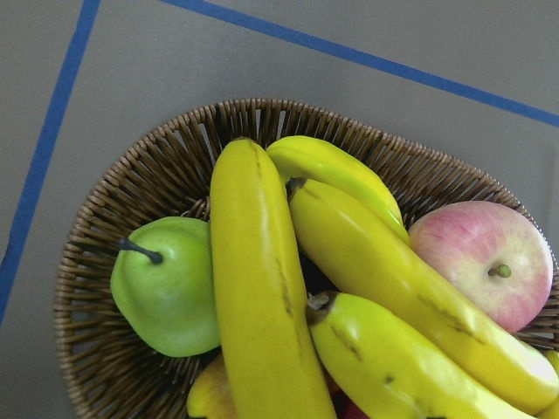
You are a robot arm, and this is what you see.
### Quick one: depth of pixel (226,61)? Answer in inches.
about 11.1 in

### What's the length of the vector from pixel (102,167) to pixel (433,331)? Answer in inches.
about 8.4 in

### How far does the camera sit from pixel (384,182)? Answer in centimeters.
about 27.7 cm

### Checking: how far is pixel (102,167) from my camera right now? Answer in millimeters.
about 257 mm

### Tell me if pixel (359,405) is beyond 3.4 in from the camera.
yes

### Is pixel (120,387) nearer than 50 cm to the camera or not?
yes

